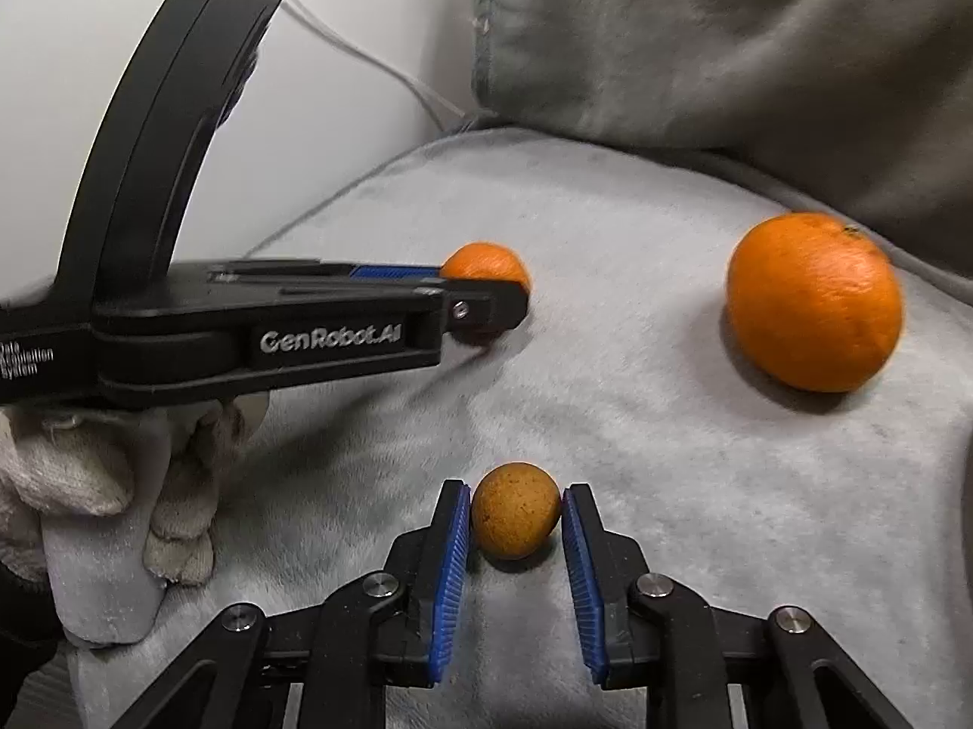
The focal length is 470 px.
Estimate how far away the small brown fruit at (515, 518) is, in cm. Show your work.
Actual size ~ 2.7 cm
Edges: (515, 462), (515, 561)
Size in the image = 561 - 462 = 99 px
Depth = focal length * actual size / size in the image = 470 * 2.7 / 99 = 12.8 cm
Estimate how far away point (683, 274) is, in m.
0.20
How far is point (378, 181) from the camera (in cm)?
32.1
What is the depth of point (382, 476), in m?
0.15
